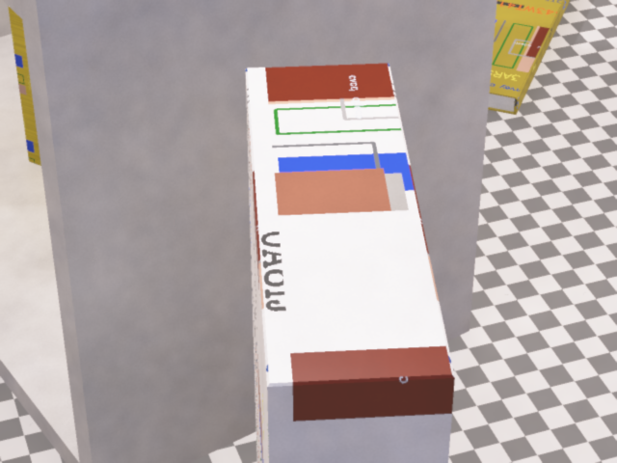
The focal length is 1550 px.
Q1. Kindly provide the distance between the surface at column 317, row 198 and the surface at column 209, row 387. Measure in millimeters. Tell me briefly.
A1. About 276 mm apart.

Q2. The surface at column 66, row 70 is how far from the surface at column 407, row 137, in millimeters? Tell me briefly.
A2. Estimated: 214 mm.

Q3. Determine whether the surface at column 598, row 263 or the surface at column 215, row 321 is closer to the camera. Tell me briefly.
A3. The closer one is the surface at column 215, row 321.

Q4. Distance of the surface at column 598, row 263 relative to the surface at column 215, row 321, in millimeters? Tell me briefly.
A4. The distance is about 296 mm.

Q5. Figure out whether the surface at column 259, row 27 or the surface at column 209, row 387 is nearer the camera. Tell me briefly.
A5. Looks like the surface at column 259, row 27.

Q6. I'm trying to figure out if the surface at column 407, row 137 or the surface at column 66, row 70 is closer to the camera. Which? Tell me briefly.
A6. It's the surface at column 66, row 70.

